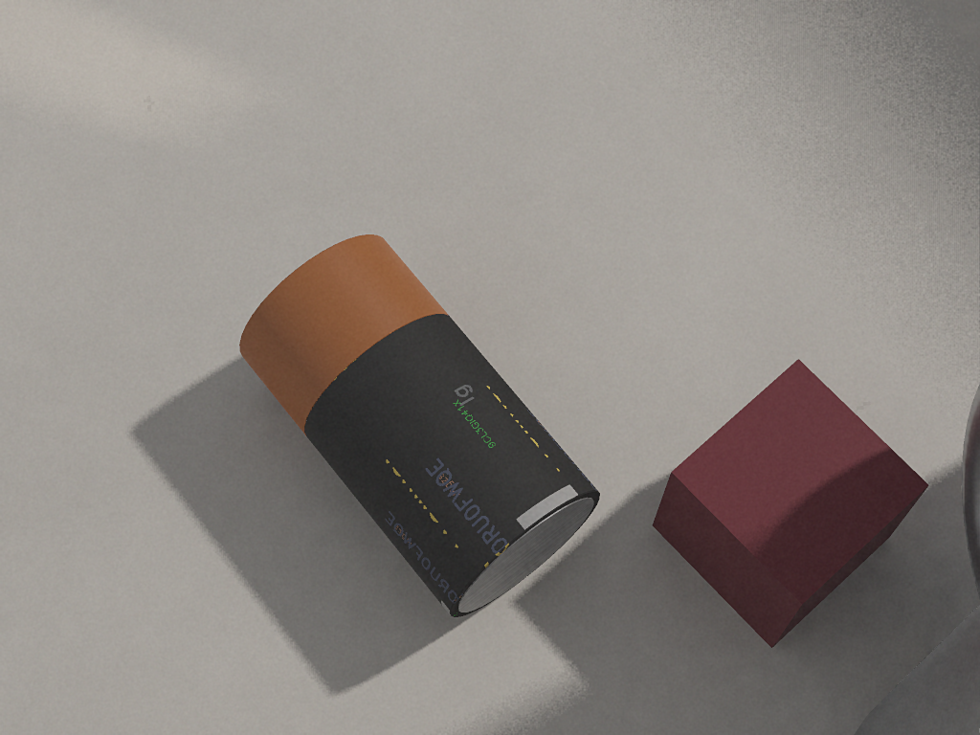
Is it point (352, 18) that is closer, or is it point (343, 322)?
point (343, 322)

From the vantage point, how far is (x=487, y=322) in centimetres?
36.3

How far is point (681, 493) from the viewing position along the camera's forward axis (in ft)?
1.06

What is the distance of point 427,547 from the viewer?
0.32 m

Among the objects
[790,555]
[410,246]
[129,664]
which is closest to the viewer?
[790,555]

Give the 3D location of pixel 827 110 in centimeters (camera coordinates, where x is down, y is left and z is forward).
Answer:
(-5.1, -6.7, 38.1)

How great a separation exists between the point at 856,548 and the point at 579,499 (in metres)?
0.05

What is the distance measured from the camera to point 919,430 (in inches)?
14.05

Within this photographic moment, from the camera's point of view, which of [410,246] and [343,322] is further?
[410,246]

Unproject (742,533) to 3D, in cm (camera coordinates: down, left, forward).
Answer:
(2.7, -4.1, 31.7)

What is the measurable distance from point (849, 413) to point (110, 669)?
0.14m

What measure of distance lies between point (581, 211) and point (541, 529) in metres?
0.08

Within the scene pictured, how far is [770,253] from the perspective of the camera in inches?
14.55

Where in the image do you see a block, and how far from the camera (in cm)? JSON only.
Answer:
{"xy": [786, 501], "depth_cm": 31.9}

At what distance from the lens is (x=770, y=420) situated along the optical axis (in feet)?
1.06

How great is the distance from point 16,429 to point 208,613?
0.05 metres

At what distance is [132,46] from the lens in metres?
0.38

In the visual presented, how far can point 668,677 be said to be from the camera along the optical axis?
0.34m
